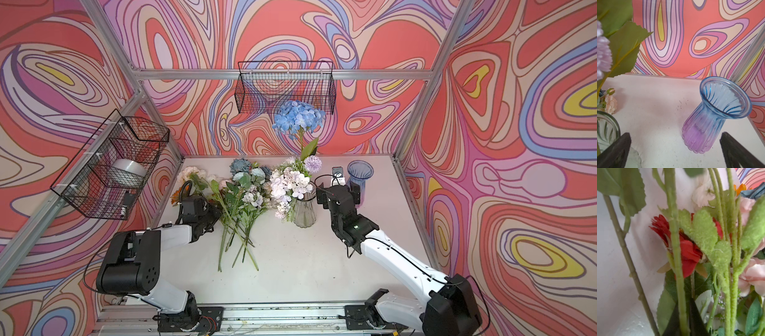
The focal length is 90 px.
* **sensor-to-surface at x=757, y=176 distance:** 277 mm
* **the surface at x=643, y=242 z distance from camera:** 104 mm
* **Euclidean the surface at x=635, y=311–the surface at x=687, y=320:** 62 mm
